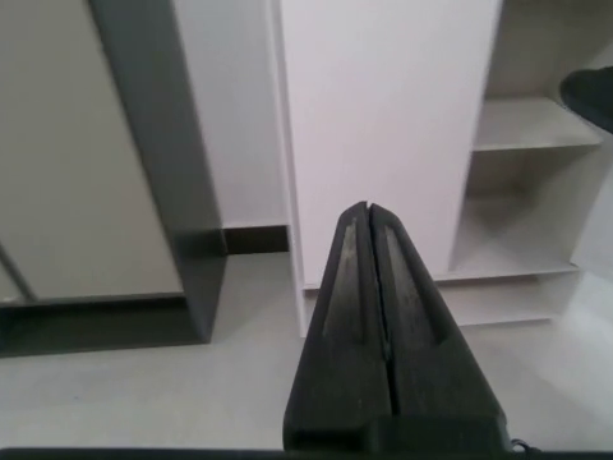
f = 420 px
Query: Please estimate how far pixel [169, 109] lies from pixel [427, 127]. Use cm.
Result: 36.6 centimetres
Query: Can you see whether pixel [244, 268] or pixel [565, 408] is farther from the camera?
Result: pixel [244, 268]
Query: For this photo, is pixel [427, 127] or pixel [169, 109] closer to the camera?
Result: pixel [427, 127]
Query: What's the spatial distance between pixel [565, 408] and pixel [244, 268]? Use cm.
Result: 62.2 centimetres
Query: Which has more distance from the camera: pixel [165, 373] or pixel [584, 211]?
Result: pixel [165, 373]
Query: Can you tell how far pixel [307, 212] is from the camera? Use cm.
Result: 56.3 centimetres
